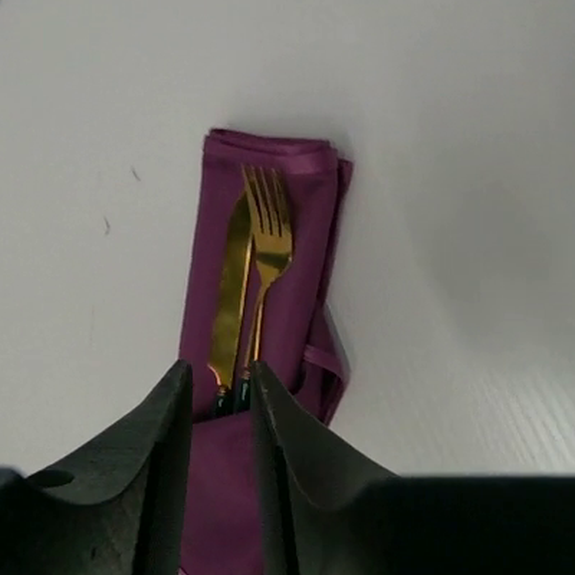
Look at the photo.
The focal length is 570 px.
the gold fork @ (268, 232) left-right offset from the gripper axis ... Right by 2.1 centimeters
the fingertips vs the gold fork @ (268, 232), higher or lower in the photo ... Lower
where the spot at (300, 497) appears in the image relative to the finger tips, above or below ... Below
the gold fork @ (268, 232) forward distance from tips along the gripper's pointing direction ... 12.0 centimeters
